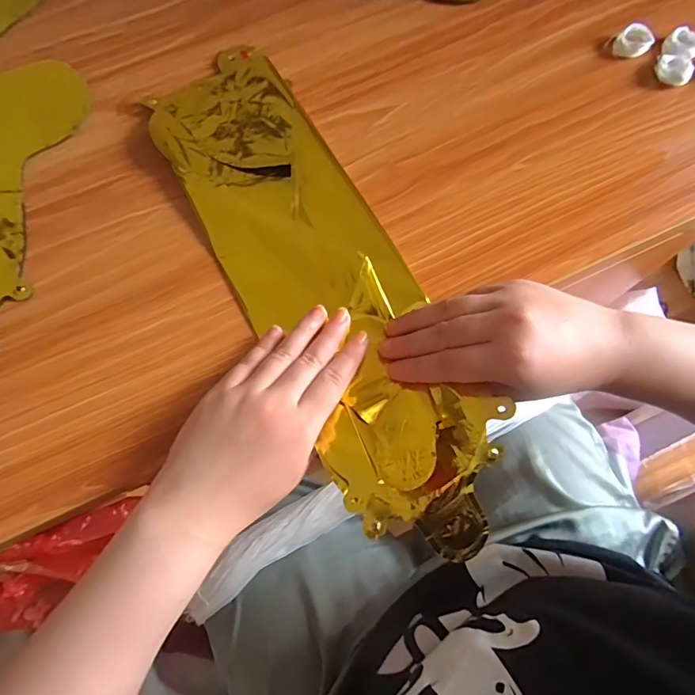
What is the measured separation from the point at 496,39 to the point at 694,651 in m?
0.470

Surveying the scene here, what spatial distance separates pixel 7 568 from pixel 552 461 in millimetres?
537

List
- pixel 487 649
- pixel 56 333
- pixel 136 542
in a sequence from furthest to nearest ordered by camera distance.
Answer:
pixel 56 333
pixel 487 649
pixel 136 542

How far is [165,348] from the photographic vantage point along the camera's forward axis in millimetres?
334

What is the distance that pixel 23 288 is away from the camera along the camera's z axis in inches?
13.51

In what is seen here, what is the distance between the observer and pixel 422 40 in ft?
1.348

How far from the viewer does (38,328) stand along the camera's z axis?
339 millimetres

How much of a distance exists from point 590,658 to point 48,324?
41.9 cm

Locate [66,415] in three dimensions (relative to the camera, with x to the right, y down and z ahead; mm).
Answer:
(-201, 48, 323)

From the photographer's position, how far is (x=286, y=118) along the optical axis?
373mm

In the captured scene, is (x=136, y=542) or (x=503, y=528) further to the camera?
(x=503, y=528)

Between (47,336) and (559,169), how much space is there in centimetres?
41.5

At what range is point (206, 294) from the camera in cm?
34.2

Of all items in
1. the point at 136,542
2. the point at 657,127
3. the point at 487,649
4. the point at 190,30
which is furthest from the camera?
the point at 190,30

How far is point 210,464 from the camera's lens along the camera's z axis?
0.891ft

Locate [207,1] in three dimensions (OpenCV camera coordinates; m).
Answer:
(-0.132, -0.325, 0.427)

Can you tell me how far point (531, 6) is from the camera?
16.31 inches

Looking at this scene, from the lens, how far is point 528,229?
0.348 m

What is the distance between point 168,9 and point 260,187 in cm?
22.3

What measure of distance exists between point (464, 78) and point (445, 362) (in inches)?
10.58

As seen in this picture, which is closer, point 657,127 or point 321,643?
point 657,127

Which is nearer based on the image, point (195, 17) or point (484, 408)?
point (484, 408)

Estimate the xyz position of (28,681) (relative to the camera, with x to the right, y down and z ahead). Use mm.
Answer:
(-166, 173, 235)
